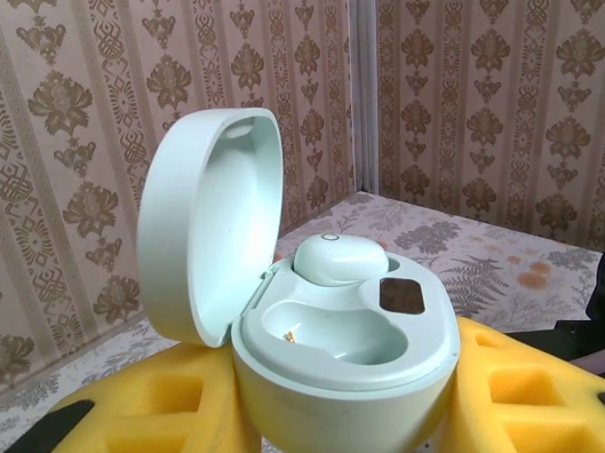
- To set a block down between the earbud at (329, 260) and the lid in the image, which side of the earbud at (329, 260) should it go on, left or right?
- left
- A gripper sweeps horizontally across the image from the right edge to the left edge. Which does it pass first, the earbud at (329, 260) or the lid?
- the earbud
